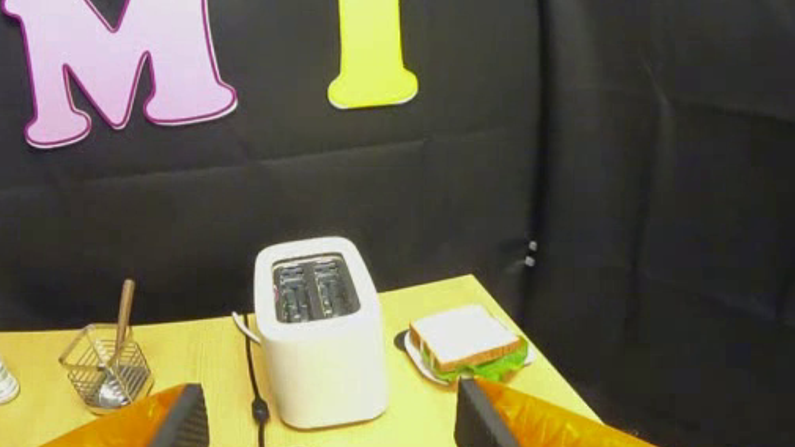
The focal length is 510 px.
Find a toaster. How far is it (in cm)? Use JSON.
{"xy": [320, 331], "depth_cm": 45.4}
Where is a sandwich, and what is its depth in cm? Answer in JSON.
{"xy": [468, 343], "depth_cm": 54.3}
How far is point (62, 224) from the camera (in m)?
0.814
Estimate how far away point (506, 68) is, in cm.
98.1
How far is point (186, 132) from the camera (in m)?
0.840
